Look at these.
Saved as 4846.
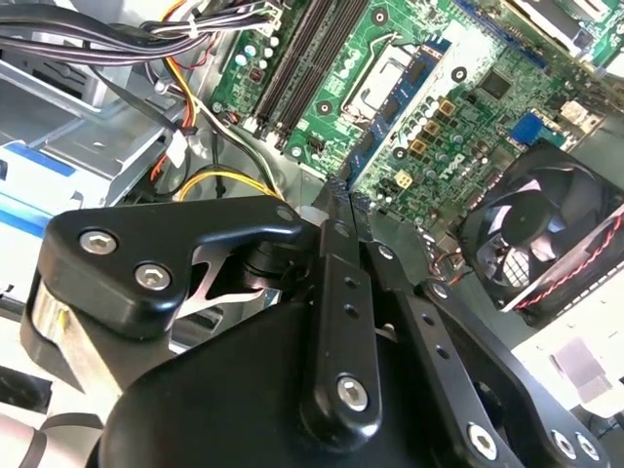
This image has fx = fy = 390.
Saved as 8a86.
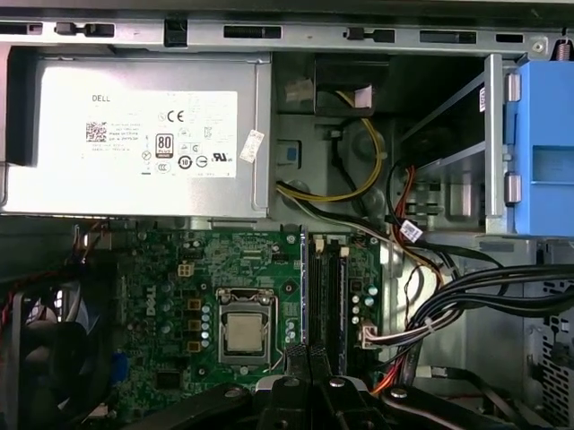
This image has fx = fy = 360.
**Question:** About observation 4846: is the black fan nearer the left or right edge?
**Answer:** Right

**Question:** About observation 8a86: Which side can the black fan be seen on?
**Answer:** Left

